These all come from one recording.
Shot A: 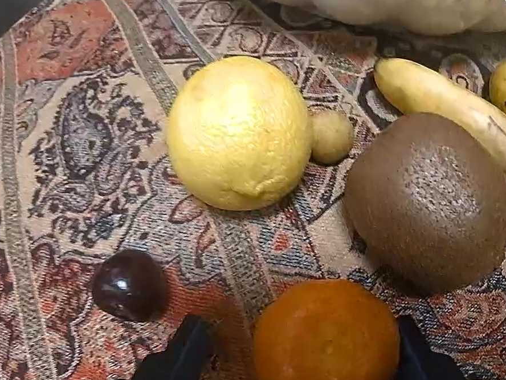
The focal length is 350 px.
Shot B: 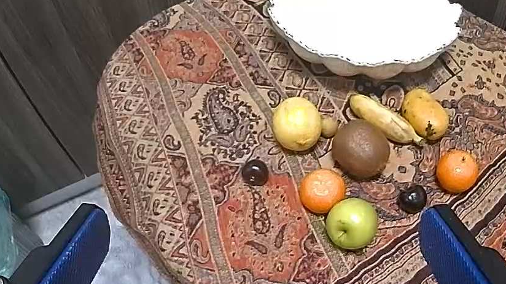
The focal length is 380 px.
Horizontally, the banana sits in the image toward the right.
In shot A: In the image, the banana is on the right.
